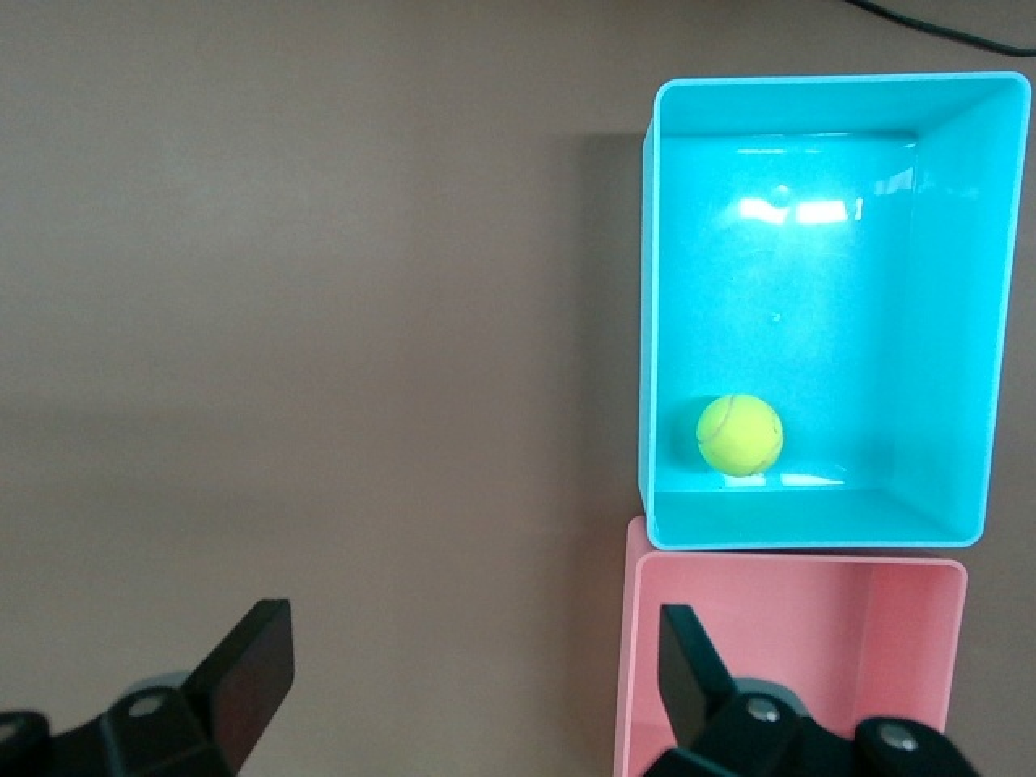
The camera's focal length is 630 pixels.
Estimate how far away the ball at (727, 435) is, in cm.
47.6
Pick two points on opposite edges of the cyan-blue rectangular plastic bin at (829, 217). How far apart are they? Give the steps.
Actual size: about 32.3 cm
Edge pixels: (830, 547), (837, 77)
Size in the image = sqrt((837 - 830)^2 + (547 - 77)^2) = 470 px
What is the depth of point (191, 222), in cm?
52.1
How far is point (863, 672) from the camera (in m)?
0.56
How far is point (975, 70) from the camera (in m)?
0.49
